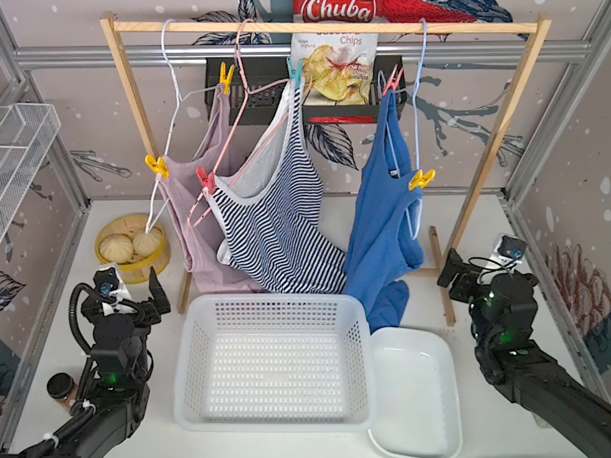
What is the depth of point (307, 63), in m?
0.898
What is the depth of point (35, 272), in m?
1.125
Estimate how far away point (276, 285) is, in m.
0.921
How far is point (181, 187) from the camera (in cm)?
72.9
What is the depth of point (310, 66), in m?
0.898
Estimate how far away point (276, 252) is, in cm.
92.3
